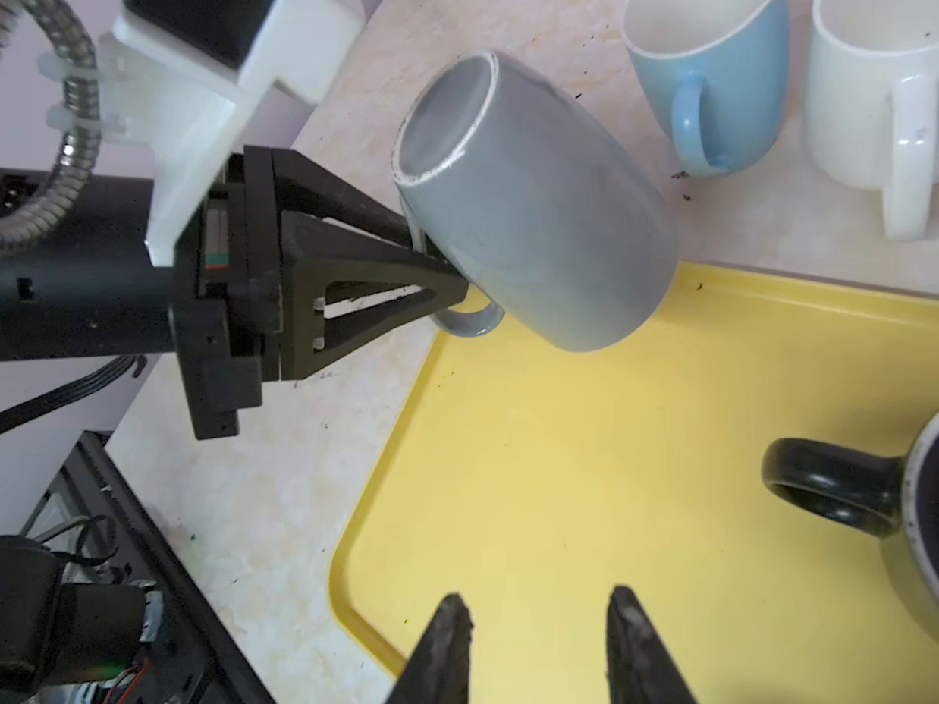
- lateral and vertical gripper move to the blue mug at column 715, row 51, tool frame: right by 8.4 cm / up by 9.1 cm
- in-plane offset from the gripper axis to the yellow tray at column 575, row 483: right by 2.1 cm / down by 12.0 cm
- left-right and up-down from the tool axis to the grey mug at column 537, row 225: left by 0.1 cm / up by 3.9 cm
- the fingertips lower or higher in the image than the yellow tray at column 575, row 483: lower
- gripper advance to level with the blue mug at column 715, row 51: 21.3 cm
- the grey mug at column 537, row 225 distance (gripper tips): 12.1 cm
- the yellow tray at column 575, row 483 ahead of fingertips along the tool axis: 16.8 cm
